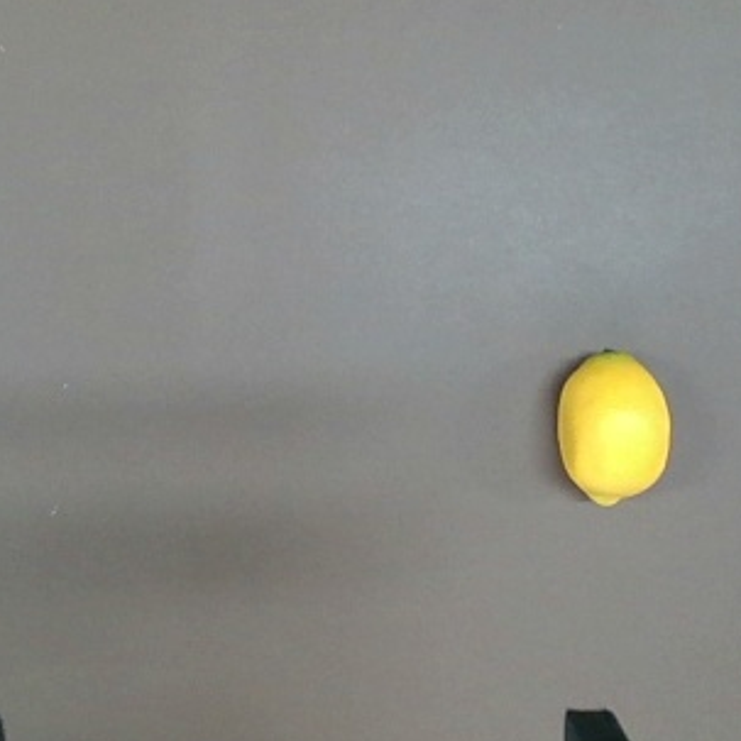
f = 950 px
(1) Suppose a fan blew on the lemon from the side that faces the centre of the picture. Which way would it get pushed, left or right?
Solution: Right
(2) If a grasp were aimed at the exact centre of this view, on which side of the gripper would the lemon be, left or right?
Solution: Right
